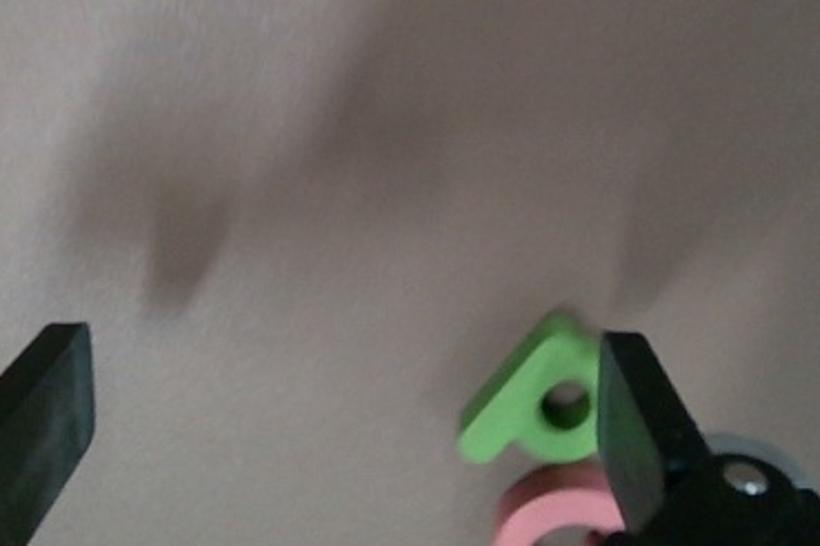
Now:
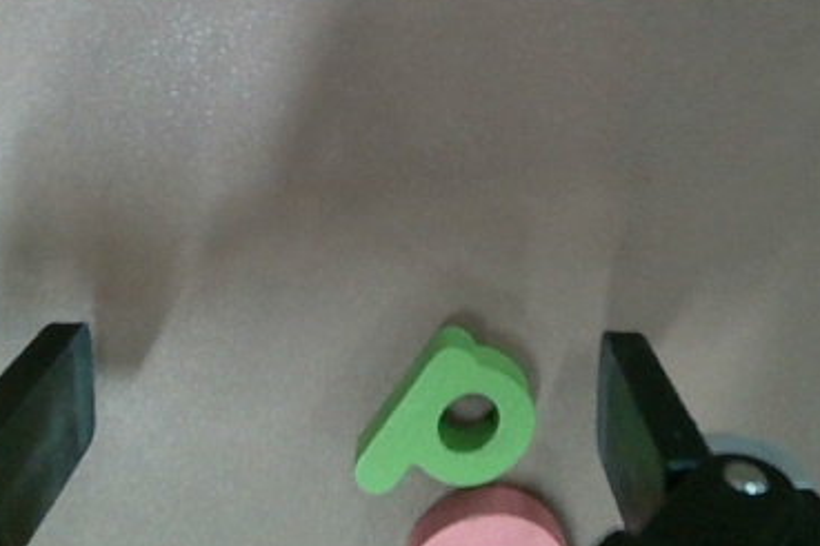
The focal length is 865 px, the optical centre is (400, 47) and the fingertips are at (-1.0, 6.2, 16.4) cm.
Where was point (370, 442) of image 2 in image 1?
[474, 418]
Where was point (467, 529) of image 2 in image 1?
[554, 501]
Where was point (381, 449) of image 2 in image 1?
[484, 424]
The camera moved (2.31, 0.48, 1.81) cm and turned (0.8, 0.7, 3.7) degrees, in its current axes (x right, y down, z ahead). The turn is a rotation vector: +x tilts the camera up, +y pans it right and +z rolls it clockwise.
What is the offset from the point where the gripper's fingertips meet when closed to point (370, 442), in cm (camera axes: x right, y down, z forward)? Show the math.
Same point in image 1: (474, 418)
Lens distortion: small
With the camera's turn undone = (474, 418) rotated by (-0.8, -0.7, -3.7) degrees = (488, 427)
Parallax in x = 488 − 370 = 118 px
Pixels from centre = 488 − 400 = 88 px
Depth = (focal length × move right − pixels from centre × move ahead) / parallax = (865 × 2.31 − 88 × 1.81) / 118 = (1998.15 − 159.28) / 118 = 1838.87 / 118 = 15.6 cm
Right of the camera = (x − centre x) × depth / focal length = (370 − 400) × 15.6 / 865 = -0.5 cm
Down from the camera = (y − centre y) × depth / focal length = (442 − 47) × 15.6 / 865 = 7.1 cm
Offset = (right, down, depth) − fingertips = (-0.5, 7.1, 15.6) − (-1.0, 6.2, 16.4) = (0.5, 0.9, -0.8) cm
If I closed now, would that point be between the fingertips? yes
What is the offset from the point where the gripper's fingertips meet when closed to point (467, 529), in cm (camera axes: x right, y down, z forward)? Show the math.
Same point in image 1: (554, 501)
Lens distortion: small
With the camera's turn undone = (554, 501) rotated by (-0.8, -0.7, -3.7) degrees = (574, 505)
Parallax in x = 574 − 467 = 107 px
Pixels from centre = 574 − 400 = 174 px
Depth = (focal length × move right − pixels from centre × move ahead) / parallax = (865 × 2.31 − 174 × 1.81) / 107 = (1998.15 − 314.94) / 107 = 1683.21 / 107 = 15.7 cm
Right of the camera ≈ 1.2 cm
Down from the camera ≈ 8.9 cm
Offset = (right, down, depth) − fingertips = (1.2, 8.9, 15.7) − (-1.0, 6.2, 16.4) = (2.2, 2.7, -0.7) cm
If I closed now, would that point be between the fingertips? no
